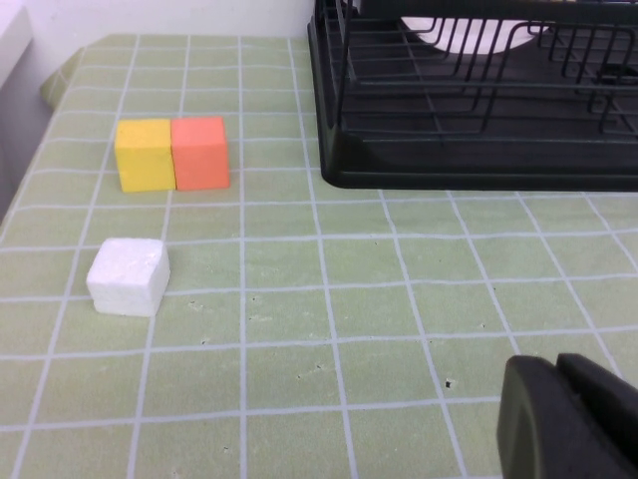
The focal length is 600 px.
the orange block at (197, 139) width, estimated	3.6 cm.
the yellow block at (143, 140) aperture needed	3.6 cm.
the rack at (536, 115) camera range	47.2 cm.
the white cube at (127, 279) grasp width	4.5 cm.
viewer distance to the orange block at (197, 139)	40.7 cm.
